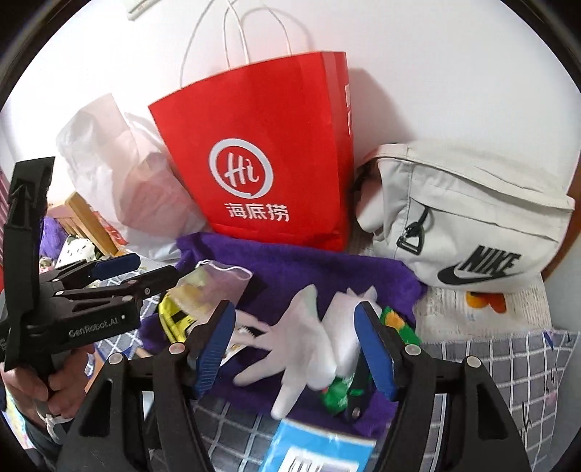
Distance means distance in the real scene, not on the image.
The spot at (301, 431) and the spot at (266, 346) sit about 4.4 inches from each other.
The spot at (341, 122) sits 8.1 inches from the camera.
Between the spot at (301, 431) and the spot at (397, 383), the one that lies farther from the camera is the spot at (301, 431).
